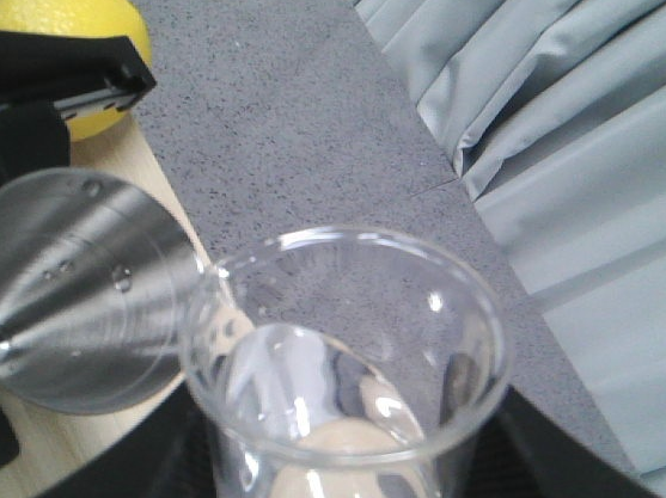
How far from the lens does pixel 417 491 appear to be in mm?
91

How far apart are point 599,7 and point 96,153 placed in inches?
14.85

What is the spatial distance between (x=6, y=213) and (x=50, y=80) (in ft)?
0.255

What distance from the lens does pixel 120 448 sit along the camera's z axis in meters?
0.082

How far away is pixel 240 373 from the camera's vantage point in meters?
0.106

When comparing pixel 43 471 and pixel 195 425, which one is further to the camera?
pixel 43 471

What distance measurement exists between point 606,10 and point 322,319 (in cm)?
43.2

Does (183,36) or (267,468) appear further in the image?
(183,36)

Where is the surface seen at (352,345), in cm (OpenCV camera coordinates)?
(0.4, 1.9, 11.4)

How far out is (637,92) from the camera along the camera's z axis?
45.8 cm

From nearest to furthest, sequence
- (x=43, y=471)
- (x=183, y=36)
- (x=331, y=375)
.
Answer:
(x=331, y=375)
(x=43, y=471)
(x=183, y=36)

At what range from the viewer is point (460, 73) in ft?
1.768

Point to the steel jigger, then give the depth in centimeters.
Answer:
(75, 287), 12.1 centimeters

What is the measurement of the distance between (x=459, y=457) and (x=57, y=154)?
11.8 cm

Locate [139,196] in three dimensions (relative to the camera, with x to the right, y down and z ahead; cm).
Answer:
(-4.0, -1.1, 12.1)

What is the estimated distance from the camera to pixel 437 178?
53.7 centimetres

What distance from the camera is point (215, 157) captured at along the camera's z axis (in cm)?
36.3

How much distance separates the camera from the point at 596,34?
447mm
